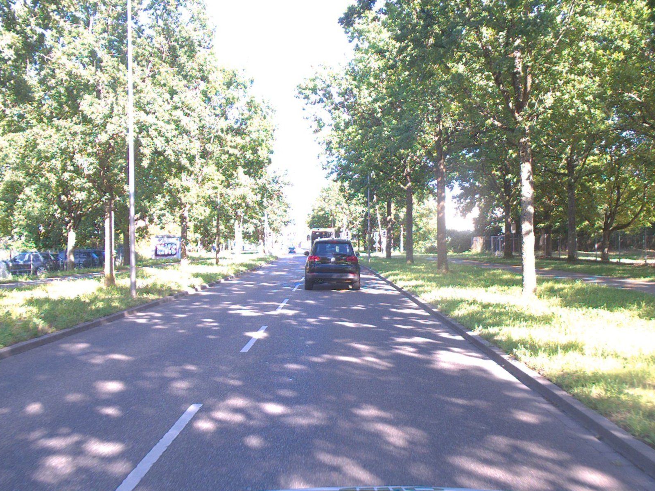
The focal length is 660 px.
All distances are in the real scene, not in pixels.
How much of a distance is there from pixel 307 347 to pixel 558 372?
13.0 ft

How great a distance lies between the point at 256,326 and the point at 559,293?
8.67m

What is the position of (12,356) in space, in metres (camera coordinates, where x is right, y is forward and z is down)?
(-4.69, 10.06, 1.57)

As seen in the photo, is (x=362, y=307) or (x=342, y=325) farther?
(x=362, y=307)

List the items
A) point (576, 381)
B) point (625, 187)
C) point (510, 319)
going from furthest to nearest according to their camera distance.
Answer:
point (625, 187)
point (510, 319)
point (576, 381)

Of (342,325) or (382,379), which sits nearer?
(382,379)

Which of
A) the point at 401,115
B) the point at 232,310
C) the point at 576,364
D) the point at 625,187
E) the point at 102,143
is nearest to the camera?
the point at 576,364

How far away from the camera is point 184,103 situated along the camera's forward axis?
71.1 feet

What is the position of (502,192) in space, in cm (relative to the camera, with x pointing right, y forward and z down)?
(1219, 4554, -350)

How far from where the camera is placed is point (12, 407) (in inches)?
262

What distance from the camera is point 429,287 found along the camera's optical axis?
19599 mm

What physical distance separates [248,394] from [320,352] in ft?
8.79

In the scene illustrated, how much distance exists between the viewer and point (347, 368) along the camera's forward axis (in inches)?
318

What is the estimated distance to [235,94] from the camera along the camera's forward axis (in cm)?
3199

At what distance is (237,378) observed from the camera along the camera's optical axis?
24.9ft

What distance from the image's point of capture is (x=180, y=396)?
6.72 meters

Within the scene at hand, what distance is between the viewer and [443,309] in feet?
46.4

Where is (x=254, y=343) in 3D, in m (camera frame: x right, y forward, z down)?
(-1.10, 10.14, 1.42)

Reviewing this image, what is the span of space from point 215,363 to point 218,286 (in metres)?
17.1

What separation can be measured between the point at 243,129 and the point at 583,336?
92.7 feet

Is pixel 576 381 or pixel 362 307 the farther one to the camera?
pixel 362 307

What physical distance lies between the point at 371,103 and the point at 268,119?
9.00m

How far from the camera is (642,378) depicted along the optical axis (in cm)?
634
